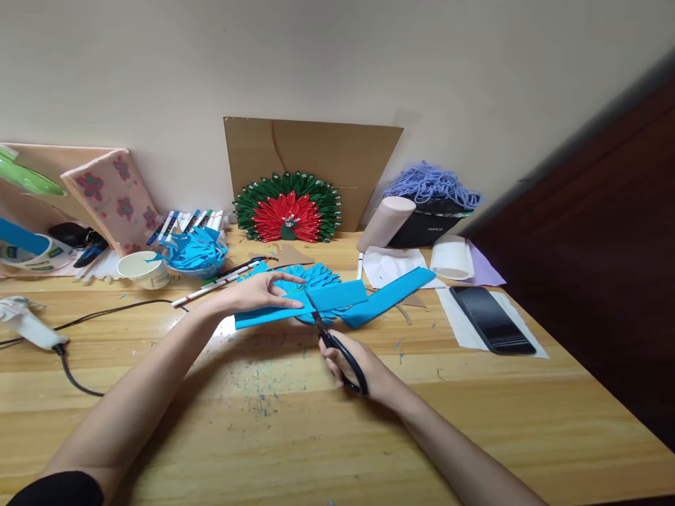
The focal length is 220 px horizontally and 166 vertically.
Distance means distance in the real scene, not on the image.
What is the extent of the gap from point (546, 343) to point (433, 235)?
1.058 ft

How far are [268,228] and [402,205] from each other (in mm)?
280

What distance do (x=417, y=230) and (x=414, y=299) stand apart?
23.9cm

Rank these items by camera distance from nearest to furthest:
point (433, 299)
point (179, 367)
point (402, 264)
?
point (179, 367)
point (433, 299)
point (402, 264)

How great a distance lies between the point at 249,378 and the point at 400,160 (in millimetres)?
566

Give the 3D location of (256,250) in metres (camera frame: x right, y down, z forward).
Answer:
(-0.185, -0.009, 0.477)

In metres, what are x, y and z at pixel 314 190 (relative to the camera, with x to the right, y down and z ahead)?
(-0.051, -0.174, 0.463)

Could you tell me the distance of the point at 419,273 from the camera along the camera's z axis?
0.53m

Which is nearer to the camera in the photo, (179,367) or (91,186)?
(179,367)

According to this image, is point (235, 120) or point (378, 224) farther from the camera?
point (378, 224)

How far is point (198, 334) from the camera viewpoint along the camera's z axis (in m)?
0.22

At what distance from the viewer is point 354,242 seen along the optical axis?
1.885ft

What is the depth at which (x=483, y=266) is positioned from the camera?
1.935 feet

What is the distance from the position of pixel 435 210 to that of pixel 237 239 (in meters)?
0.43

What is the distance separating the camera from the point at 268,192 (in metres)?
0.44

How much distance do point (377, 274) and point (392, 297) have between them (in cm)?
7.1

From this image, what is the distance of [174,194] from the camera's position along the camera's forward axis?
1.374 feet

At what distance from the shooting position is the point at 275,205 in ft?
1.51

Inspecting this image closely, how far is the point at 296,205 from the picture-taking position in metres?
0.47

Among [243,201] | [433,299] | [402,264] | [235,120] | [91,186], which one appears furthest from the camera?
[402,264]

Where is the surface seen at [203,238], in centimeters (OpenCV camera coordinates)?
(-25.4, -3.6, 37.7)

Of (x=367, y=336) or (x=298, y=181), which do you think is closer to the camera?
(x=367, y=336)

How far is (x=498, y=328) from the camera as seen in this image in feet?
2.19
